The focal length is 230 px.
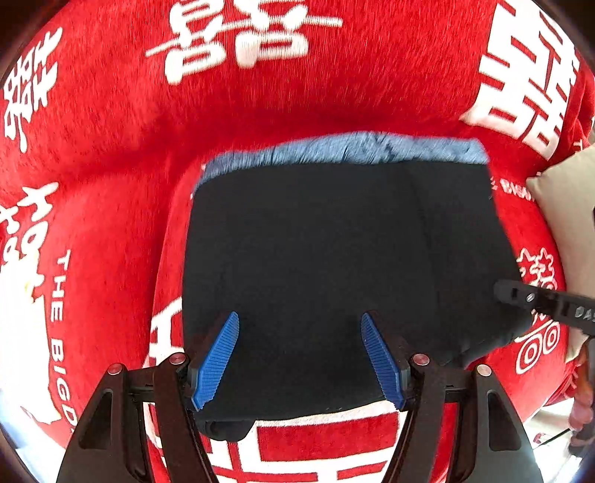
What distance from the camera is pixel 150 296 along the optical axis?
216mm

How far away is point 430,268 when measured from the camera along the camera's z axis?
0.14 meters

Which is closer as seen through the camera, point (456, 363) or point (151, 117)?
point (456, 363)

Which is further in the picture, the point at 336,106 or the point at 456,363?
the point at 336,106

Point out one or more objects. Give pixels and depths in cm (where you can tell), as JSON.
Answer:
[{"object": "black pants", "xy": [335, 260], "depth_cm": 14.1}, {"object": "blue patterned waistband", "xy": [342, 151], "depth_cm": 16.6}, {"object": "red cloth", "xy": [260, 93], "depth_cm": 18.7}, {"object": "beige cushion", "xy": [562, 208]}]

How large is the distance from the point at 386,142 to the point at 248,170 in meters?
0.11

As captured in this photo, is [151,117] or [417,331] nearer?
[417,331]

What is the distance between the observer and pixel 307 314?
0.426ft

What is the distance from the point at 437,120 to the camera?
0.22 m

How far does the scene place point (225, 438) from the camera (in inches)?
5.39

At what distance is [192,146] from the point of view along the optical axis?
24.2cm

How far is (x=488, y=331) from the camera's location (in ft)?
0.38

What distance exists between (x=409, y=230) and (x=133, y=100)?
0.29 metres

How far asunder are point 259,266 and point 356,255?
60 mm

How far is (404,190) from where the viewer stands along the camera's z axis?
15.7 cm

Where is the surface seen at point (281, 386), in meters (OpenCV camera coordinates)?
(-0.011, 0.076, 0.114)

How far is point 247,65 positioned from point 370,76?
11.8 centimetres

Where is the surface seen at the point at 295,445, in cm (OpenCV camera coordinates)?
(-0.4, 16.5, 14.6)
